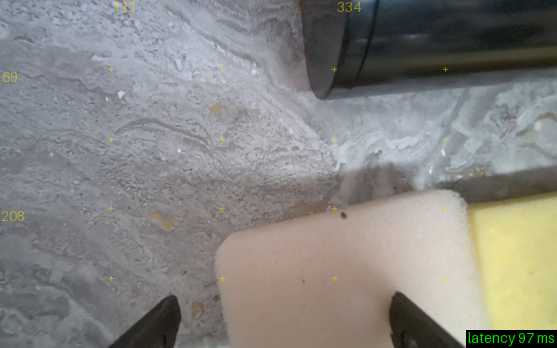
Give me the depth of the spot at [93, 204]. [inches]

Somewhere near 4.4 inches.

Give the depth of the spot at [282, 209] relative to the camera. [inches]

The spot at [282, 209] sits about 4.5 inches away.

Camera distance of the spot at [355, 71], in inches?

Looks like 2.9 inches.

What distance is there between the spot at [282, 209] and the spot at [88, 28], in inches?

5.3 inches

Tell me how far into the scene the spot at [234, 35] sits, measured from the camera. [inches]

Maybe 4.6 inches.

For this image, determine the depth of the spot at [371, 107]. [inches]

Looks like 4.6 inches.

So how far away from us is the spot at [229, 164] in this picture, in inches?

The camera is 4.5 inches from the spot at [229, 164].

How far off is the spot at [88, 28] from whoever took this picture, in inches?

I'd say 4.6 inches.

